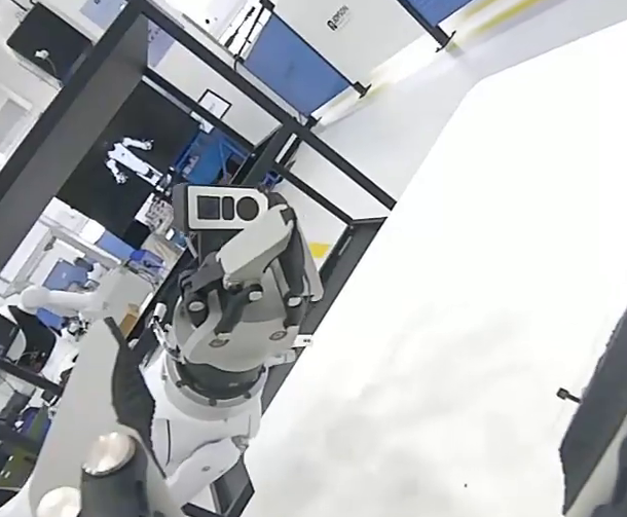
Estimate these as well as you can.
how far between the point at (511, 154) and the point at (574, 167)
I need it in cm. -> 9.6 centimetres
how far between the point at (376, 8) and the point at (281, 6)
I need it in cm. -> 59.8 centimetres
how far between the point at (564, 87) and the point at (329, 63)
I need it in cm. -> 244.2 centimetres
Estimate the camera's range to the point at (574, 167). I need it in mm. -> 389 millimetres
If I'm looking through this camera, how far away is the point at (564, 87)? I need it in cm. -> 46.4 centimetres
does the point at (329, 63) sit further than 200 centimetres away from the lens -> yes
